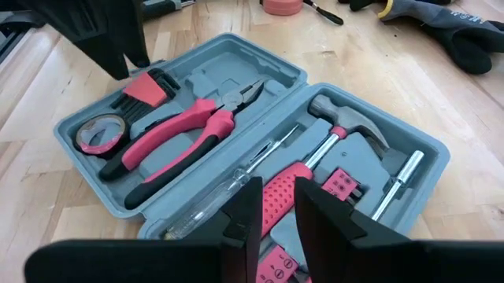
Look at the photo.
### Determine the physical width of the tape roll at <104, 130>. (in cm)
About 4 cm.

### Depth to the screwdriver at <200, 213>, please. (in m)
About 0.17 m.

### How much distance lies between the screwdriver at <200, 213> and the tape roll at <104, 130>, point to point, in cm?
About 12 cm.

